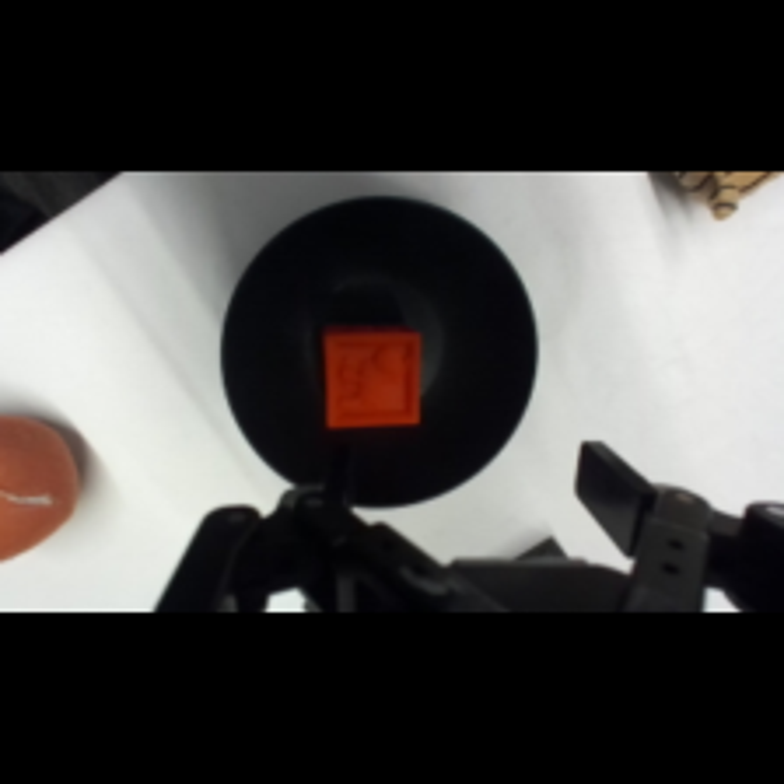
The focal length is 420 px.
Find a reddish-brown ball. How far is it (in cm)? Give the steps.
Position in the image: (36, 488)
Opposite edges: (40, 421), (40, 540)
Apparent span = 540 − 421 = 119 px
Physical span ≈ 7.3 cm
Distance from the camera = focal length × physical span ÷ apparent span = 420 × 7.3 ÷ 119 = 25.8 cm
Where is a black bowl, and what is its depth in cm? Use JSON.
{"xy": [281, 299], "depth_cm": 25.8}
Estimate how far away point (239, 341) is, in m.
0.234
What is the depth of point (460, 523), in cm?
33.3
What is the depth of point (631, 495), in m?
0.120
